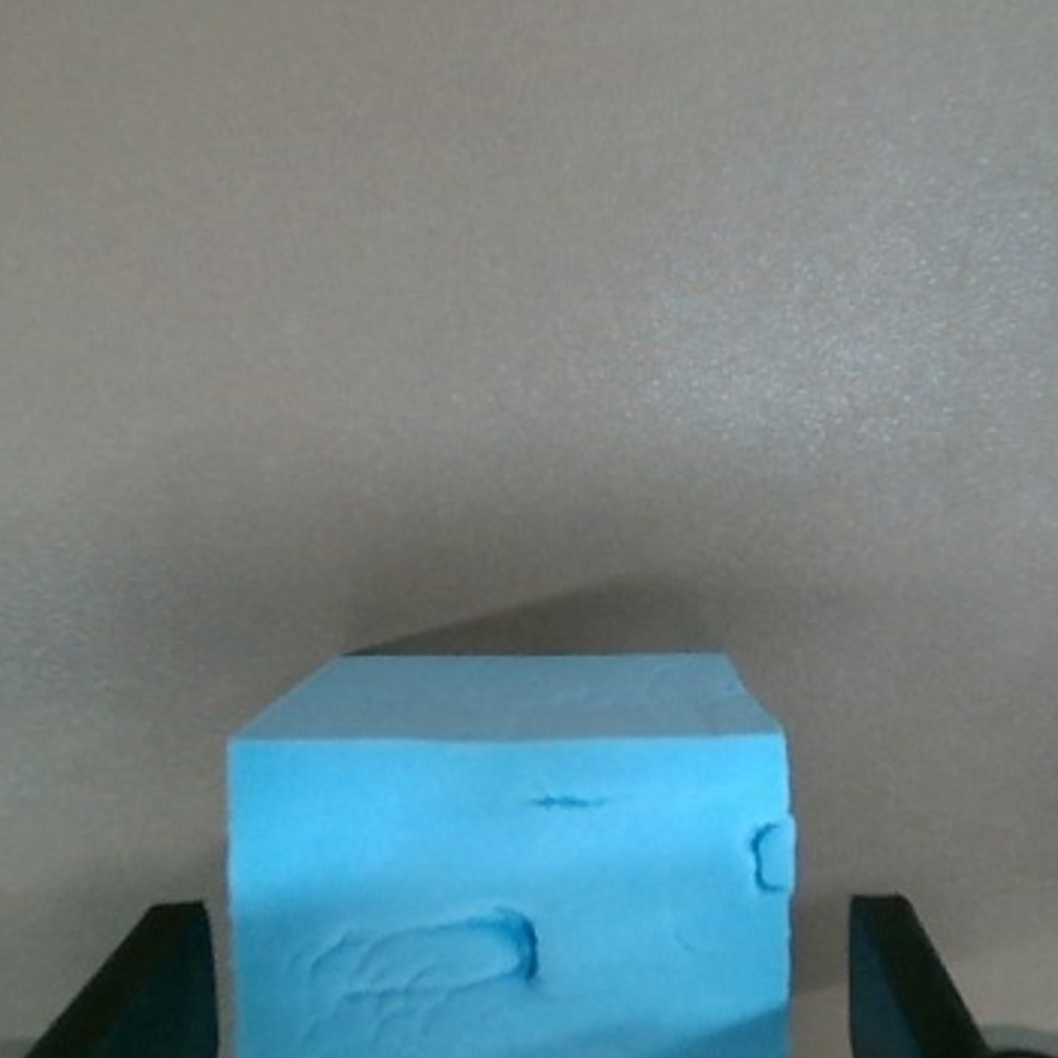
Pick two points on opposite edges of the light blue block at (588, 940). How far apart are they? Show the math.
True size ≈ 5.7 cm
Edges: (234, 940), (787, 940)
Size in the image = 787 − 234 = 553 px
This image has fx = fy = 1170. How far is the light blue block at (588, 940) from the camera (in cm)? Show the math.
Depth = focal length × true size ÷ size in the image = 1170 × 5.7 ÷ 553 = 12.1 cm
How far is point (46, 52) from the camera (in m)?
0.174
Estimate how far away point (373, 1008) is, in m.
0.120
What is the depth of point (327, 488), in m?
0.175
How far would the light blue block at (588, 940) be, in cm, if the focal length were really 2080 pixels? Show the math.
Depth = focal length × true size ÷ size in the image = 2080 × 5.7 ÷ 553 = 21.4 cm
